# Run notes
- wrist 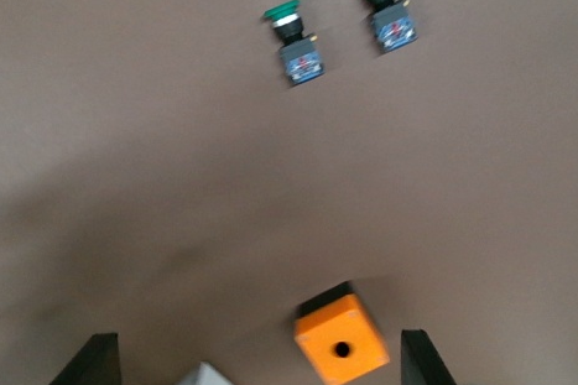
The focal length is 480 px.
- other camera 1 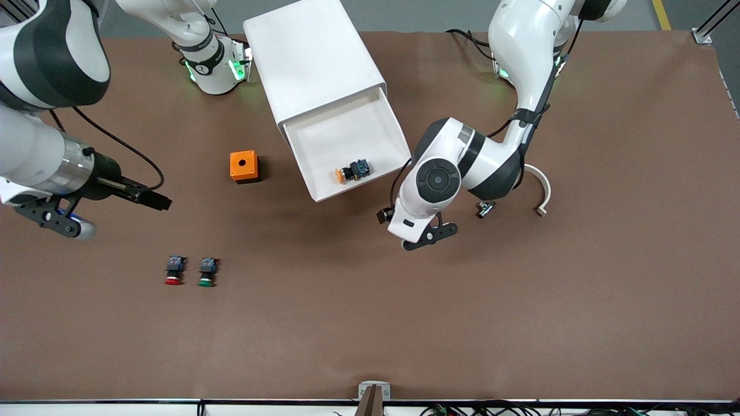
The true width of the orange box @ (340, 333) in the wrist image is 3.2 in.
